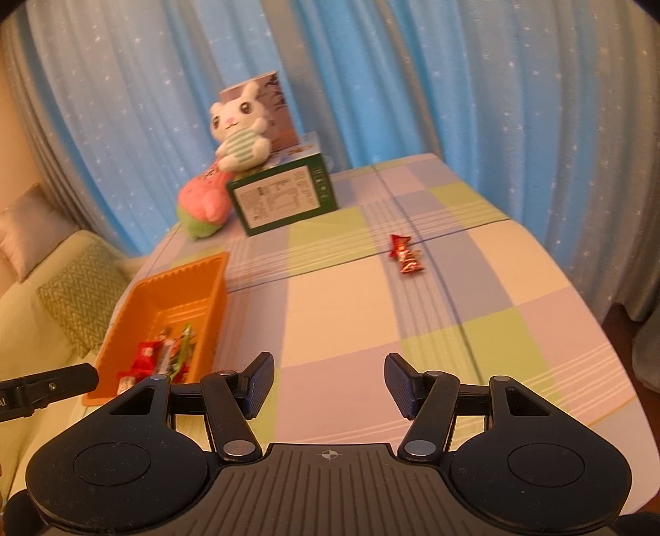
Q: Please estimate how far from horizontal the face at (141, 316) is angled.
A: 78 deg
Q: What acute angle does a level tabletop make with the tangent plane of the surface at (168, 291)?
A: 76 deg
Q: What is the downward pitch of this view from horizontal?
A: 36 deg
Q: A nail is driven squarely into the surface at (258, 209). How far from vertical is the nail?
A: 87 deg
